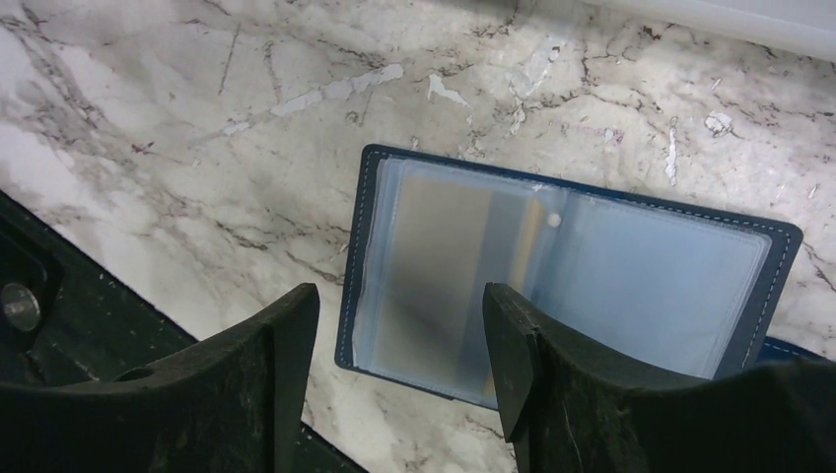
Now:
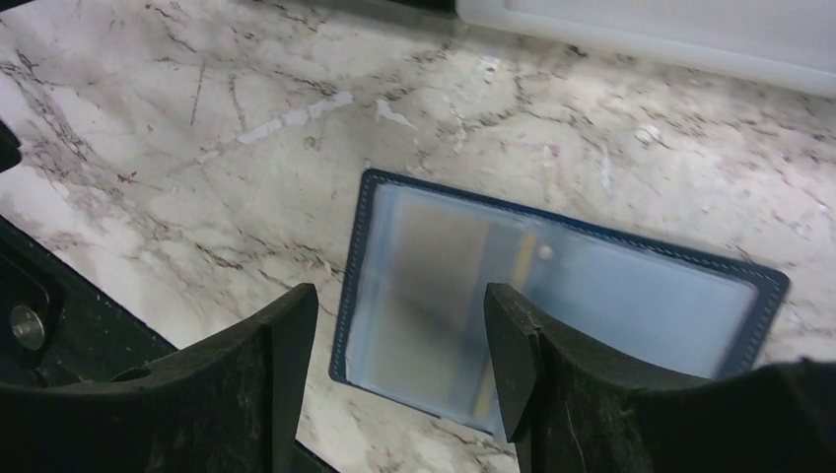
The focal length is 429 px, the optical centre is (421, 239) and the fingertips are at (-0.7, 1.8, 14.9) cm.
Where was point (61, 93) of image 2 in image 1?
[72, 53]
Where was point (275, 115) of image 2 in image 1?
[315, 87]
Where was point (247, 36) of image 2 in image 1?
[289, 1]
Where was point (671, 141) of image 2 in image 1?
[742, 130]
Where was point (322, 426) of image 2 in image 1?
[345, 417]
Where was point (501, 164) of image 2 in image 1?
[560, 147]
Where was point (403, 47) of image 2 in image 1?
[463, 20]
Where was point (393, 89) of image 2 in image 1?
[449, 64]
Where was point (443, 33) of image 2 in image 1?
[507, 6]
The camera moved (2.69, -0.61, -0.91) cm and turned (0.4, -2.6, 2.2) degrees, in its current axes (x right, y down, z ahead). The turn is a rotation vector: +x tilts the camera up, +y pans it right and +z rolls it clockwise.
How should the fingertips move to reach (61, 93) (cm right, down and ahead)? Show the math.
Match in image 1: (72, 53)
Lens distortion: small
Corrected for the turn = (72, 53) rotated by (-0.4, 2.6, -2.2) degrees = (98, 76)
Parallax in x = 98 - 61 = 37 px
Pixels from centre = 98 - 421 = -323 px
Depth = (focal length * move right - pixels from centre * move ahead) / parallax = (429 * 2.69 - (-323) * (-0.91)) / 37 = (1154.01 - 293.93) / 37 = 860.08 / 37 = 23.2 cm
Right of the camera ≈ -19.8 cm
Down from the camera ≈ -8.0 cm
Offset = (right, down, depth) - fingertips = (-19.8, -8.0, 23.2) - (-0.7, 1.8, 14.9) = (-19.1, -9.8, 8.3) cm
Between the fingers? no
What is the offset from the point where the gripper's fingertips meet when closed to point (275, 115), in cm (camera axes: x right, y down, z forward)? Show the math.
Match in image 1: (315, 87)
Lens distortion: small
Corrected for the turn = (315, 87) rotated by (-0.4, 2.6, -2.2) degrees = (330, 96)
Parallax in x = 330 - 275 = 55 px
Pixels from centre = 330 - 421 = -91 px
Depth = (focal length * move right - pixels from centre * move ahead) / parallax = (429 * 2.69 - (-91) * (-0.91)) / 55 = (1154.01 - 82.81) / 55 = 1071.2 / 55 = 19.5 cm
Right of the camera = (x - centre x) * depth / focal length = (275 - 421) * 19.5 / 429 = -6.6 cm
Down from the camera = (y - centre y) * depth / focal length = (115 - 239) * 19.5 / 429 = -5.6 cm
Offset = (right, down, depth) - fingertips = (-6.6, -5.6, 19.5) - (-0.7, 1.8, 14.9) = (-5.9, -7.4, 4.6) cm
Between the fingers? no
